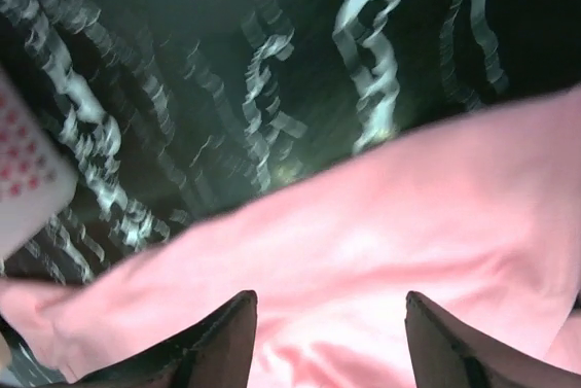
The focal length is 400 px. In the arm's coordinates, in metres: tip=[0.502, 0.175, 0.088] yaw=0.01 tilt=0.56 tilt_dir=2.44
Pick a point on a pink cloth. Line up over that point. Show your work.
Pink cloth: at (483, 212)
Spot straight below the gripper: (389, 223)
Gap right in the image ≈ 0.043 m
Gap up in the image ≈ 0.015 m
Image right, in the arm's axes = (cos(yaw), sin(yaw)) = (cos(0.01), sin(0.01)) = (1.000, 0.010)
Image up, in the arm's axes = (-sin(yaw), cos(yaw)) = (-0.010, 1.000)
Move = gap right × image right + gap up × image up = 0.043 × (1.000, 0.010) + 0.015 × (-0.010, 1.000) = (0.043, 0.015) m
New position = tip + move = (0.502, 0.175) + (0.043, 0.015) = (0.545, 0.190) m
Length of the move = √(0.043² + 0.015²) = 0.046 m
Lined up before moving (within 0.02 m)? 0.046 ≥ 0.02, so no
